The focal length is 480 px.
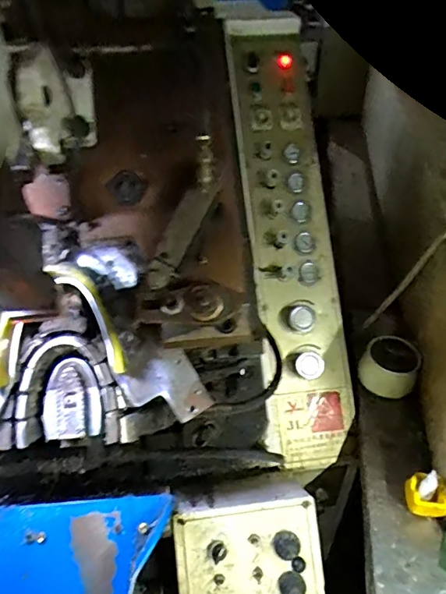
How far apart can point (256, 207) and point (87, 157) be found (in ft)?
1.741

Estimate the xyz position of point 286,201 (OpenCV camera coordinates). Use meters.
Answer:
(0.140, -0.210, 1.049)

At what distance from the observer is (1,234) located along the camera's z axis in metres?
0.479

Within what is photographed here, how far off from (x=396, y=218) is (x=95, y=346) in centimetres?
111.5

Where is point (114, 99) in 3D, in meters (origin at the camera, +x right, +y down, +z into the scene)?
(-0.134, -0.244, 0.588)

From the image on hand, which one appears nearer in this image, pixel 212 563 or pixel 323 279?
pixel 212 563

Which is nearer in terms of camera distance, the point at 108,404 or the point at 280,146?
the point at 108,404

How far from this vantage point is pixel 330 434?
1.010 metres

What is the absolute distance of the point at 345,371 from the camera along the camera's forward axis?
1.022 metres

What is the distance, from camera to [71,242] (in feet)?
1.831

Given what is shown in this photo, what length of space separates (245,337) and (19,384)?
278mm

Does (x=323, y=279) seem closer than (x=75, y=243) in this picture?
No

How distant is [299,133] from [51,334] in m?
0.767

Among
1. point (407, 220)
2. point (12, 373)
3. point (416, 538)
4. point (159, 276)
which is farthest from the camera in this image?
point (407, 220)

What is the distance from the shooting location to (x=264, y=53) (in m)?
1.094

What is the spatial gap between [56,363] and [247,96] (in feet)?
2.579

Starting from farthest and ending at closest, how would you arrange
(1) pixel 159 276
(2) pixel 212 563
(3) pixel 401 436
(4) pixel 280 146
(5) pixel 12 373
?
(4) pixel 280 146 → (3) pixel 401 436 → (2) pixel 212 563 → (5) pixel 12 373 → (1) pixel 159 276

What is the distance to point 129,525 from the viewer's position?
666 millimetres

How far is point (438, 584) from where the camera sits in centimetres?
75.7

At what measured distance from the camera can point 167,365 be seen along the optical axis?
22.91 inches

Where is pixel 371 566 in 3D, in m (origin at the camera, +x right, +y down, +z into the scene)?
(0.246, 0.445, 0.788)

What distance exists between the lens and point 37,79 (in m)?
0.434

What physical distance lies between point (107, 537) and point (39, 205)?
0.459m
